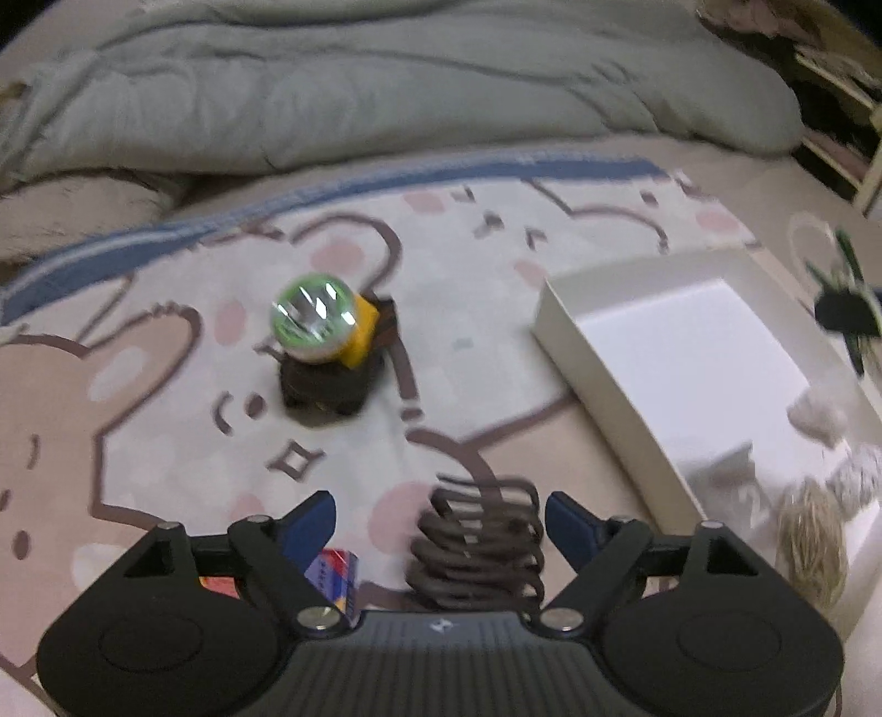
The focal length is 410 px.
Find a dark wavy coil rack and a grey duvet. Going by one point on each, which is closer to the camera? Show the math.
Dark wavy coil rack: at (479, 556), depth ≈ 19.4 cm
Grey duvet: at (209, 85), depth ≈ 34.2 cm
Comparison: 19.4 < 34.2
Closer to the camera: dark wavy coil rack
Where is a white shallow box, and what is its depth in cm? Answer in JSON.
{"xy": [687, 357], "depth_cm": 29.7}
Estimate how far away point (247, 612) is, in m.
0.06
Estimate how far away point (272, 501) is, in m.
0.23
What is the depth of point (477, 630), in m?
0.06
